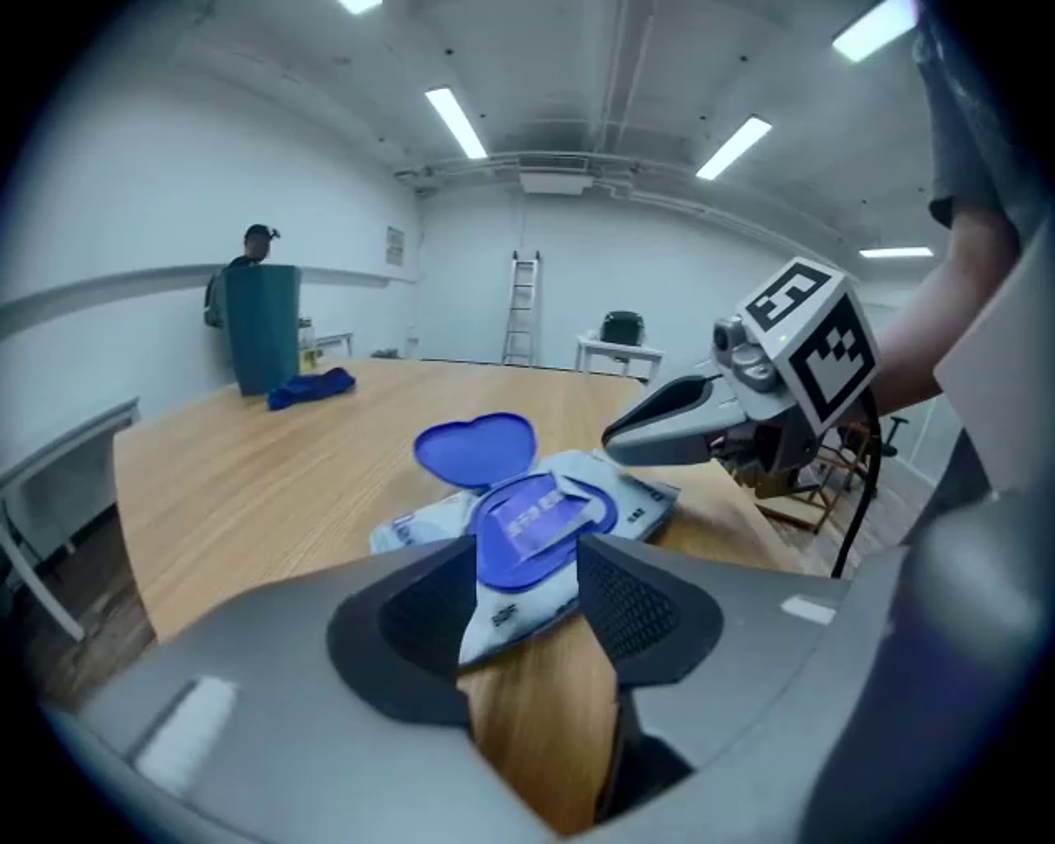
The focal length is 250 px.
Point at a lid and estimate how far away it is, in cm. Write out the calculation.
Location: (488, 449)
Endpoints: (421, 464), (534, 441)
Span in pixels = sqrt((534 - 421)^2 + (464 - 441)^2) = 115 px
Actual span: about 9.6 cm
Distance = focal length * actual span / span in pixels = 250 * 9.6 / 115 = 20.9 cm
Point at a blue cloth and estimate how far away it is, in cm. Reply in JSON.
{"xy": [302, 388], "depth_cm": 38.1}
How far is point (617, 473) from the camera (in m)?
0.202
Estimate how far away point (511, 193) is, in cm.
308.5
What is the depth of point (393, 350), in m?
3.430
